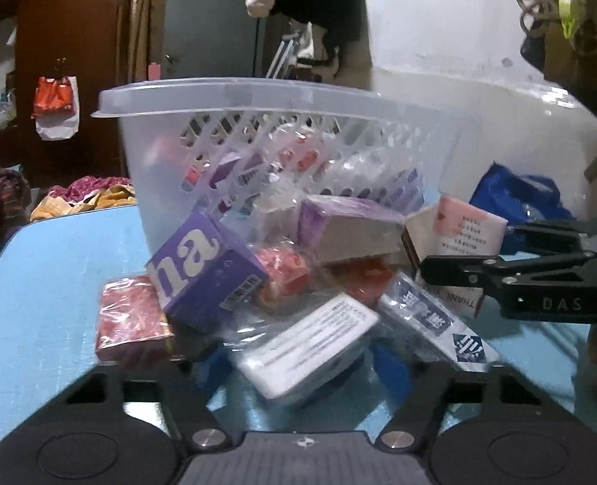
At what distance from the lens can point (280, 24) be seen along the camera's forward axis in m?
2.011

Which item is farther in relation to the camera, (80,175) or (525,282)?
(80,175)

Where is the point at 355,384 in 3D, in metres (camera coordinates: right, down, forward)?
(0.029, 0.072, 0.150)

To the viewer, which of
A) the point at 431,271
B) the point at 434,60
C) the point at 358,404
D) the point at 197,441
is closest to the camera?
the point at 197,441

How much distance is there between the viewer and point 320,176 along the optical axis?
205mm

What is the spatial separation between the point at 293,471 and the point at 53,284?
232 mm

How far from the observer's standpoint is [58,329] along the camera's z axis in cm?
15.3

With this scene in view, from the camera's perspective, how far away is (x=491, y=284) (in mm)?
140

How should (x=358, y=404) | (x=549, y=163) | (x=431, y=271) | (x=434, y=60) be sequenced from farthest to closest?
(x=434, y=60) → (x=549, y=163) → (x=431, y=271) → (x=358, y=404)

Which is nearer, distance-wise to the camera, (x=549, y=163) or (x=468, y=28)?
(x=549, y=163)

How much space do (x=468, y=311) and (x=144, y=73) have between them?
2.676 metres

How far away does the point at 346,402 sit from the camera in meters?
0.143

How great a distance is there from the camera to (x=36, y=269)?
19.9 cm

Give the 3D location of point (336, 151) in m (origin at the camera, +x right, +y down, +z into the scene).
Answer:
(0.024, -0.059, 0.198)

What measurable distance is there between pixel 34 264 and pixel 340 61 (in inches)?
56.83

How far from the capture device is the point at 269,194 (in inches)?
7.83

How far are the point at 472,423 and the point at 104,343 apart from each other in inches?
5.80

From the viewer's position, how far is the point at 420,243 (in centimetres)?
20.2

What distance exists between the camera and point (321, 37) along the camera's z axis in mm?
1125

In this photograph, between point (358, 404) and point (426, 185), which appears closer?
point (358, 404)

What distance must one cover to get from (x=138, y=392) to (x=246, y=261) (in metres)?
0.086

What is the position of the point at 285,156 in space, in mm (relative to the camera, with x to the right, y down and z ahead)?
(-8, -52, 188)

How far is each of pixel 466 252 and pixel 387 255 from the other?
54 mm
